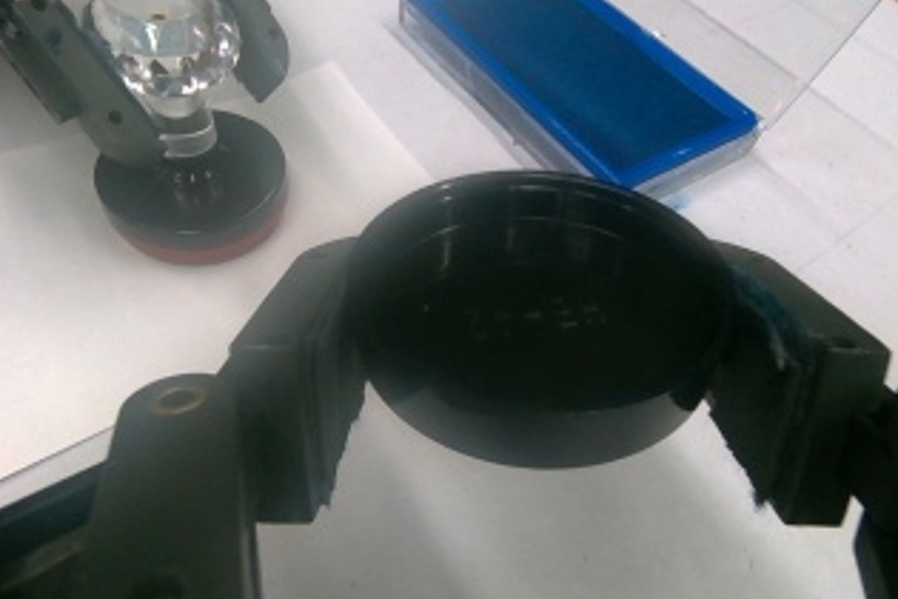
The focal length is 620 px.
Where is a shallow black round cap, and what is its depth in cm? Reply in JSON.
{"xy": [540, 289], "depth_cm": 11.8}
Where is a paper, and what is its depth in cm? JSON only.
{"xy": [44, 318], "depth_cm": 16.2}
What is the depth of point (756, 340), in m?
0.086
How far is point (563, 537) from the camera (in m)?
0.149
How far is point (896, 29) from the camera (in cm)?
35.2
